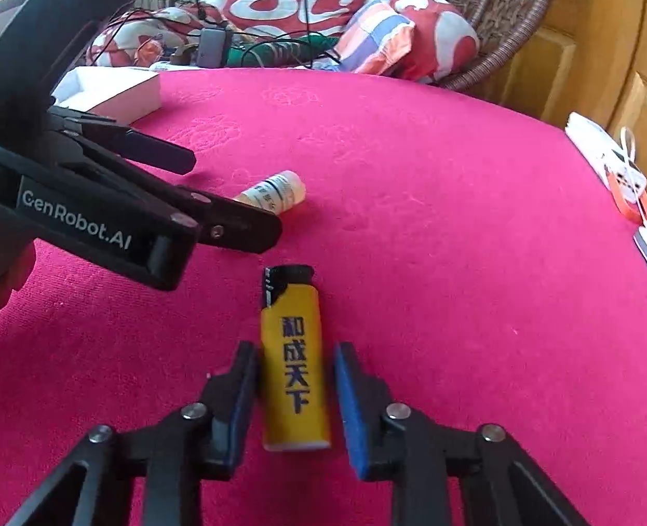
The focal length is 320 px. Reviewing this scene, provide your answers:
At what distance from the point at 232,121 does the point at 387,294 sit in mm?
212

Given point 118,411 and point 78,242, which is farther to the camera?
point 118,411

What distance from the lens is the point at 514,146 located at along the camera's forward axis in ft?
0.93

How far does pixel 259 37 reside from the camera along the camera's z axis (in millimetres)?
622

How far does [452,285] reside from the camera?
16.0 cm

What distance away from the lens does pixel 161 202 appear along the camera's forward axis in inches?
3.39

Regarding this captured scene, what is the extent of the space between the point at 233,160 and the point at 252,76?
20.7cm

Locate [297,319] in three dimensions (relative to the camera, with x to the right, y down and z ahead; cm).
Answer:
(-1.0, 2.2, 12.2)

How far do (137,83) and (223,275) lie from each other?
23.4 cm

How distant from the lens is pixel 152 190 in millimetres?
94

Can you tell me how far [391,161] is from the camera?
9.15 inches

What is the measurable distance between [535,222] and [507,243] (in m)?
0.05

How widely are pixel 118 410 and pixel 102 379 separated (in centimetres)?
1.8

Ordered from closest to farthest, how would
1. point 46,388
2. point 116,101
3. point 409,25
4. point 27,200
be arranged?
point 27,200 → point 46,388 → point 116,101 → point 409,25

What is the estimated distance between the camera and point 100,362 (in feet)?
0.38

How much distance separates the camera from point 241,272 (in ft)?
0.51

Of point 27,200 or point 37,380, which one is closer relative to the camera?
point 27,200

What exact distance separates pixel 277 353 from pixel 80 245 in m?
0.08

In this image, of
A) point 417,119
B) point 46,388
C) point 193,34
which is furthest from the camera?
point 193,34

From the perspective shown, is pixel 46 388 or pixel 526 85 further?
pixel 526 85

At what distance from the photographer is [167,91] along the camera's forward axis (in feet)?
1.05

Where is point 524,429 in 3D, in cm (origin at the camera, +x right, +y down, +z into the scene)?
(9.3, 7.4, 11.0)

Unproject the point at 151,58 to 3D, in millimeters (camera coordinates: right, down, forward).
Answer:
(-284, -354, 406)
